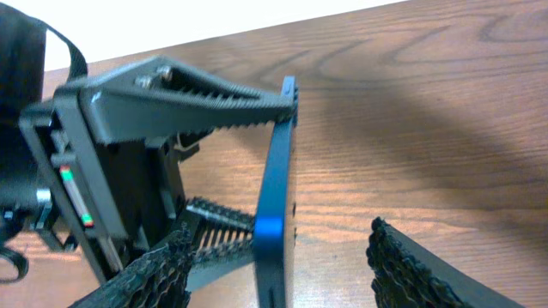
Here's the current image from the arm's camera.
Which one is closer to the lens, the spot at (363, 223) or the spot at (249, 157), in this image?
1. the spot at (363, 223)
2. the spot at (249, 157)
1
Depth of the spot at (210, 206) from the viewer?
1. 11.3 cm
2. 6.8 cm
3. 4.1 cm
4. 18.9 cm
4
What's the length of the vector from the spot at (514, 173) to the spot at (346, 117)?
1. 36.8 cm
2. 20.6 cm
2
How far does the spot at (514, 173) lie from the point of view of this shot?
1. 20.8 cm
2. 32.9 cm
2
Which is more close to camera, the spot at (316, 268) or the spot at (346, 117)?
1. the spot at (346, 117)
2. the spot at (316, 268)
2
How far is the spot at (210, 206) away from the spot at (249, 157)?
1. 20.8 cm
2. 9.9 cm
1
